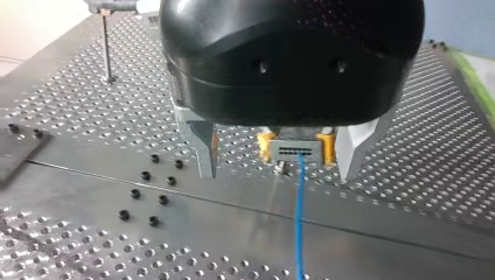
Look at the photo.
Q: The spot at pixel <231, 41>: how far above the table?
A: 28 cm
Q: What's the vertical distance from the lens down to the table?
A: 31 cm
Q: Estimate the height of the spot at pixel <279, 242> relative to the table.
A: 0 cm
